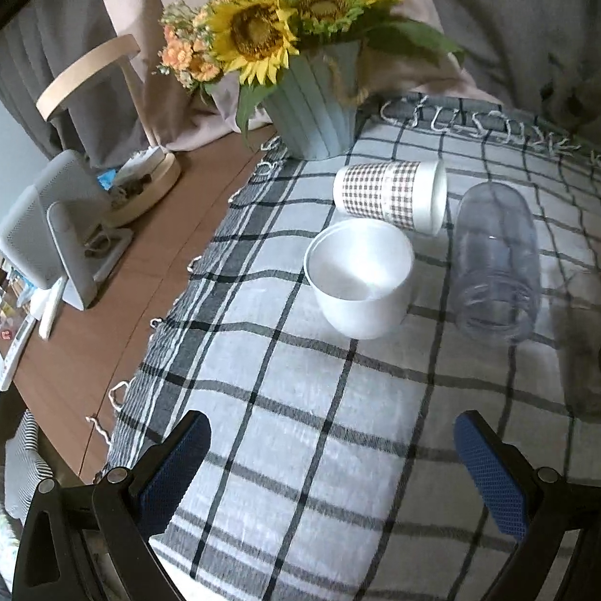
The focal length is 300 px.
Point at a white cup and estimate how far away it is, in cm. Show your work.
Location: (358, 265)
Opposite edges: (316, 299), (413, 254)
Apparent size = sqrt((413 - 316)**2 + (299 - 254)**2) = 107 px
Physical size ~ 6.4 cm
Distance = focal length * physical size / apparent size = 300 * 6.4 / 107 = 17.9 cm
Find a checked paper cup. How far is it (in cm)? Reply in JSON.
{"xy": [403, 195], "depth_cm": 21.4}
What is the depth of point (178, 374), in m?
0.229
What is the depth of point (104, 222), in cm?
36.6
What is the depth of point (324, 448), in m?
0.185
